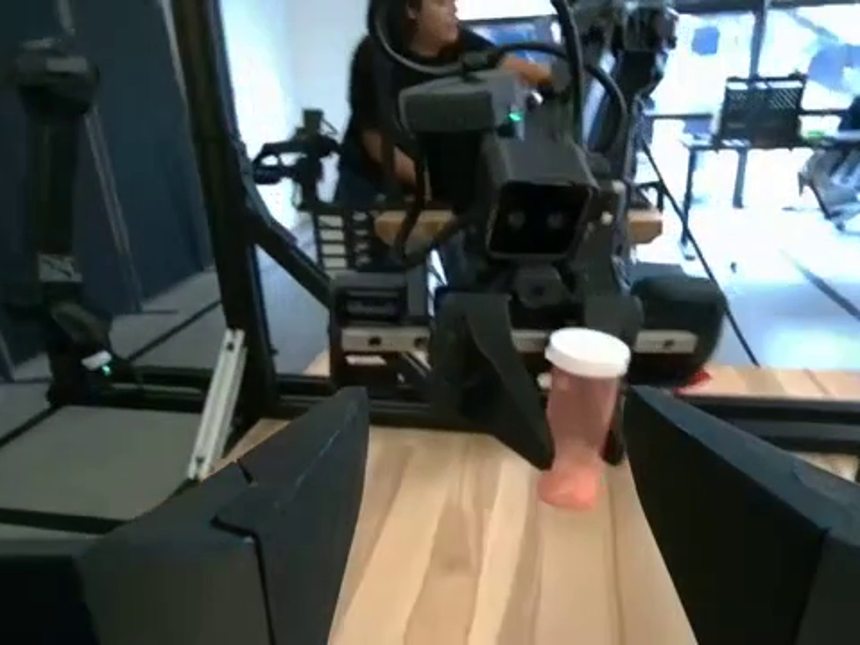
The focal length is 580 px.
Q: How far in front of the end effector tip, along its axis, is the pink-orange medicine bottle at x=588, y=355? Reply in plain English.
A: To be level with the pink-orange medicine bottle at x=588, y=355, the gripper must still advance 7.9 centimetres.
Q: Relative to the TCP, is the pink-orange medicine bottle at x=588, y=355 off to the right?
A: Yes.
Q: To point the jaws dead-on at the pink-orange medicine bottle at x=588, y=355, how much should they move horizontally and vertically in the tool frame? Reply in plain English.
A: The alignment correction needed for the pink-orange medicine bottle at x=588, y=355 in the gripper's own frame is 3.3 centimetres right and 2.4 centimetres down.
